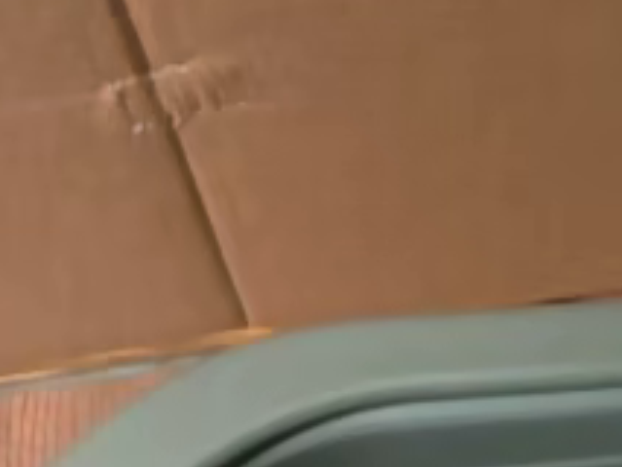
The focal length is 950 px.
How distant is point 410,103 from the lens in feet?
1.16

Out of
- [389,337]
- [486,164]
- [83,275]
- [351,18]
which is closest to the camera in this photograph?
[389,337]

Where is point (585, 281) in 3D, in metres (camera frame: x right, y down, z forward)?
(0.137, 0.024, 0.462)

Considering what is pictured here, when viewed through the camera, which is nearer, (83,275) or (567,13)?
(567,13)

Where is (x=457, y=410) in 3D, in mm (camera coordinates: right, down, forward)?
(24, 30, 157)

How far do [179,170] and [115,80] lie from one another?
0.05m

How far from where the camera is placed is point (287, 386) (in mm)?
159

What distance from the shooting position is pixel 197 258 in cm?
42.4

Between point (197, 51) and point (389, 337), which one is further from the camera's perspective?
point (197, 51)

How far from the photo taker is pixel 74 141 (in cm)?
36.1

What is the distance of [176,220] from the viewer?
0.40 metres

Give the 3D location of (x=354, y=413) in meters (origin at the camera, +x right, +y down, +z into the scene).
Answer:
(0.008, 0.030, 0.159)

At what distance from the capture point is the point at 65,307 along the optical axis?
44.6 centimetres

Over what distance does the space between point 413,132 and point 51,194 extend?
136 mm

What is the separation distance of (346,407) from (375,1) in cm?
18.9

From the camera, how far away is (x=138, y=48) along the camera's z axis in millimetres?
327

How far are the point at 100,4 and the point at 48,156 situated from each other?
2.95 inches

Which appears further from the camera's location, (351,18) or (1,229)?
(1,229)

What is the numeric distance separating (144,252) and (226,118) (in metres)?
0.09

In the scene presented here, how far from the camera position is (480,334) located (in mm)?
162

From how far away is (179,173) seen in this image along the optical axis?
1.239ft

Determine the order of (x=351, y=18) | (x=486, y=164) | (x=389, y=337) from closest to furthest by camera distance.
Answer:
(x=389, y=337), (x=351, y=18), (x=486, y=164)

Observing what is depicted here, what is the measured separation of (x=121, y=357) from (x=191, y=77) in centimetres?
18.9
